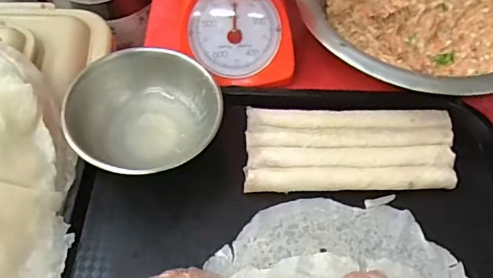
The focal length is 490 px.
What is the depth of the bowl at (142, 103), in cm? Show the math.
Edge pixels: (61, 110), (223, 110)
Physical size: about 17.0 cm
Apparent size = 223 - 61 = 162 px
Distance = focal length * physical size / apparent size = 490 * 17.0 / 162 = 51.4 cm
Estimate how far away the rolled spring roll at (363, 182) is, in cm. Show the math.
Edge pixels: (245, 180), (456, 176)
Physical size: about 21.6 cm
Apparent size = sqrt((456 - 245)^2 + (180 - 176)^2) = 211 px
Distance = focal length * physical size / apparent size = 490 * 21.6 / 211 = 50.2 cm
